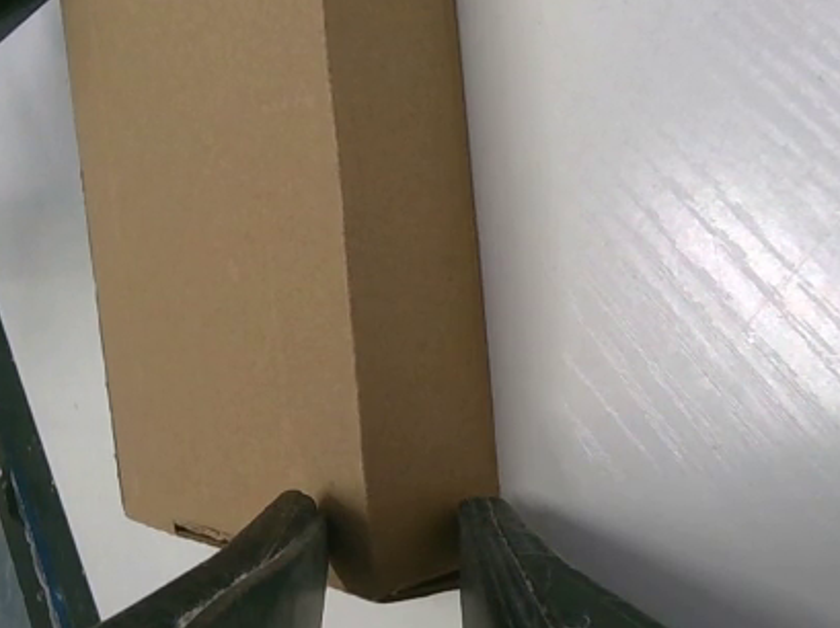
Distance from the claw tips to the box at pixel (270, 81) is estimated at 81 millimetres.
